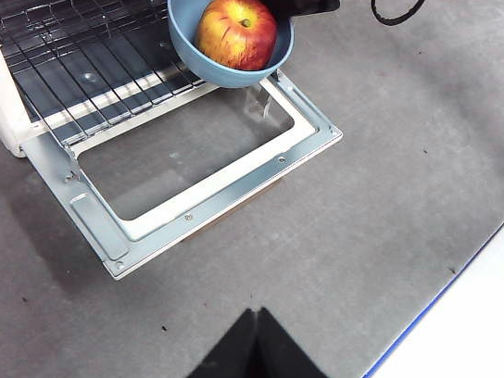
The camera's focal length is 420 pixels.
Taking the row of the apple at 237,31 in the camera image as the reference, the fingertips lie below it.
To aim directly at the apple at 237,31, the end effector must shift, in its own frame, up.
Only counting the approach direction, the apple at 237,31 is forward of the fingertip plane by 13.2 in.
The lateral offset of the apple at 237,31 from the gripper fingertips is 0.8 in left.
